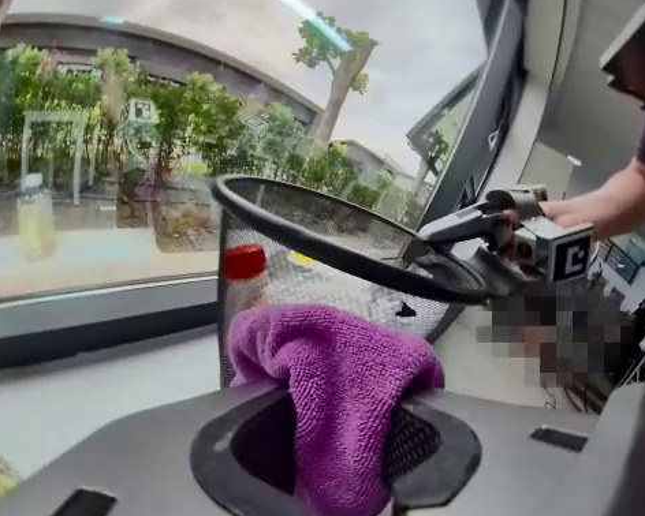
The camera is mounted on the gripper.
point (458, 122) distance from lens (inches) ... 32.5
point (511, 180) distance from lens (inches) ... 52.1
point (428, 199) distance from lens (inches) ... 38.4
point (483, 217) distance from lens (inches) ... 7.5
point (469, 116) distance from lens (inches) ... 30.8
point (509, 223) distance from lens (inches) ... 7.1
